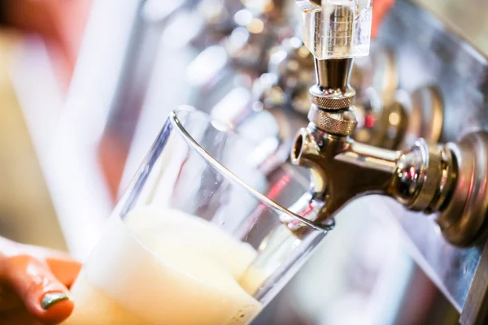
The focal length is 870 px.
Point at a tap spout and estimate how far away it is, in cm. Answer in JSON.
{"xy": [371, 172], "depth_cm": 40.7}
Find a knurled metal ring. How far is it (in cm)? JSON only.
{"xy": [429, 177], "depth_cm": 39.9}
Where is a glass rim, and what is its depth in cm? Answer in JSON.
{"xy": [228, 172], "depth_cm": 37.8}
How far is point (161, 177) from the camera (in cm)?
41.1
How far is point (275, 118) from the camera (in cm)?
57.8
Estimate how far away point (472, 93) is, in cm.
42.9
